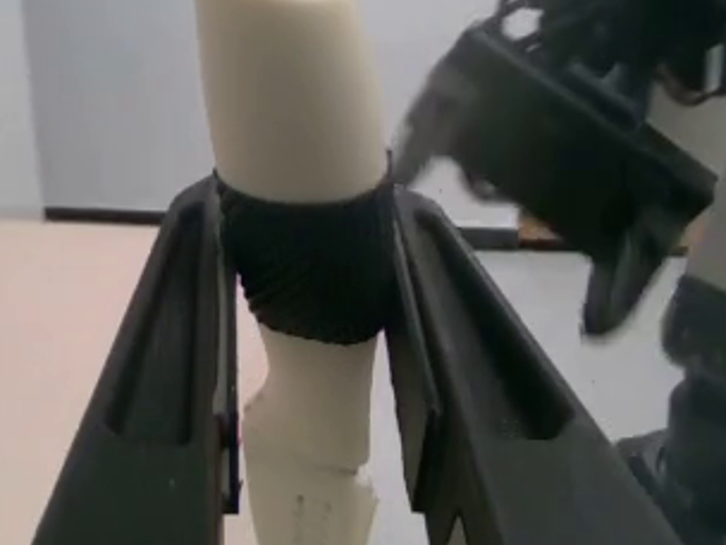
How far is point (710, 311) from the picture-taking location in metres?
0.433

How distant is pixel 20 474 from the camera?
522 mm

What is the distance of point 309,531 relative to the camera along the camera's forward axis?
140 millimetres

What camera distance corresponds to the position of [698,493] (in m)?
0.473

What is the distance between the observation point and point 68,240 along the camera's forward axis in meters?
0.867

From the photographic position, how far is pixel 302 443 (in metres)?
0.127

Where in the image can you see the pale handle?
(287, 22)

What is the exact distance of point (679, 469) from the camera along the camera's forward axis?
0.481 meters
